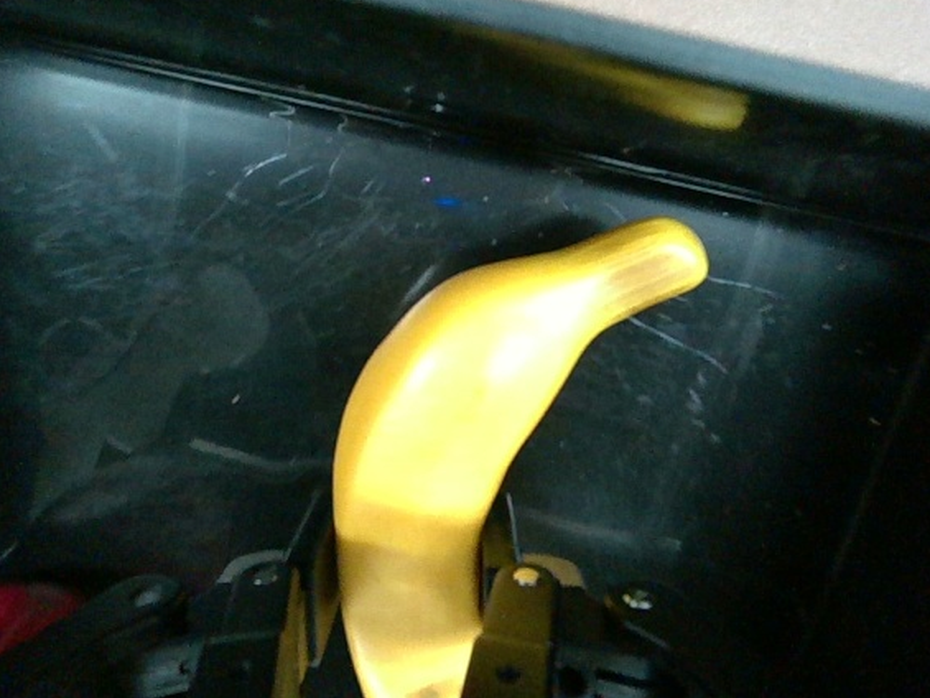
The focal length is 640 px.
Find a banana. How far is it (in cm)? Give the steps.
Location: (463, 379)
Edges: (347, 641), (581, 242)
Size in pixels = sqrt((581 - 347)^2 + (641 - 242)^2) = 463 px
Actual size: about 10.0 cm
Distance from the camera = focal length * actual size / size in pixels = 640 * 10.0 / 463 = 13.8 cm
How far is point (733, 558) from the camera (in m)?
0.185
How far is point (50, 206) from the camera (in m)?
0.168
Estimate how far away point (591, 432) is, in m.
0.177
